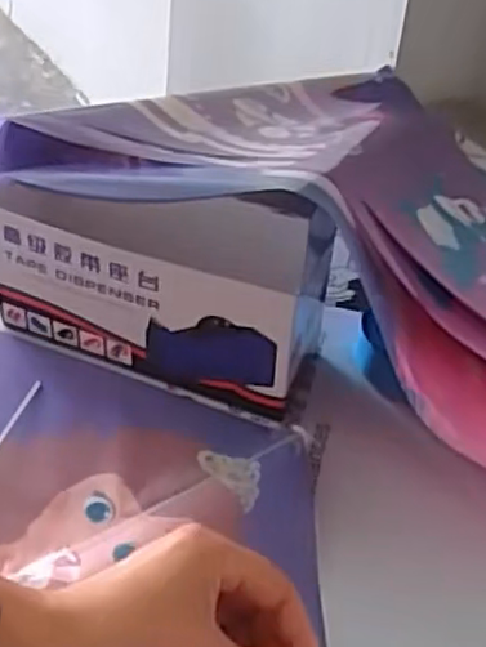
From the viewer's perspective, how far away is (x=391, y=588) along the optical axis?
0.527 m

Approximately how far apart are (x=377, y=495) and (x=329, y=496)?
0.030 meters

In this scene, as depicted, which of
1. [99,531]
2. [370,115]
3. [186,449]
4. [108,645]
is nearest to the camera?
[108,645]

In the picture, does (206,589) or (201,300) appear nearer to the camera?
(206,589)

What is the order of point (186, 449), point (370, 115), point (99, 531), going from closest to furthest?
point (99, 531) → point (186, 449) → point (370, 115)

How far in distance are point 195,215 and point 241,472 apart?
164 mm

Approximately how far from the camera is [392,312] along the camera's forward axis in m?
0.488

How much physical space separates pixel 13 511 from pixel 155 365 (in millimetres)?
132

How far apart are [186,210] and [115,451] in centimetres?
15.9

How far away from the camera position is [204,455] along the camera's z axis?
527 mm

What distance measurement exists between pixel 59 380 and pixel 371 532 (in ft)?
0.721

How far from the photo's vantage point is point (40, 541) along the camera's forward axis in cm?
47.5

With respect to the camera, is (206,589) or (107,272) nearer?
(206,589)

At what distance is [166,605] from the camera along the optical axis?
13.90 inches

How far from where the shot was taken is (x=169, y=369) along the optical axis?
0.562m

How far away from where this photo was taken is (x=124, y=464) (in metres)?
0.521

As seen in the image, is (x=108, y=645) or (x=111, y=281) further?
(x=111, y=281)

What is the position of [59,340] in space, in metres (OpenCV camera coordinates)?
(-0.125, 0.012, 0.583)

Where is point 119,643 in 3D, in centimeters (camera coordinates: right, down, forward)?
(-4.9, 12.4, 34.1)

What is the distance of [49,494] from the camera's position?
50.0 cm

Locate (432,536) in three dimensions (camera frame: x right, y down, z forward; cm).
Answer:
(10.9, 12.4, 52.9)

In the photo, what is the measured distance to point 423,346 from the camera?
49.3 cm

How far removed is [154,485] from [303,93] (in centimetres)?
35.4
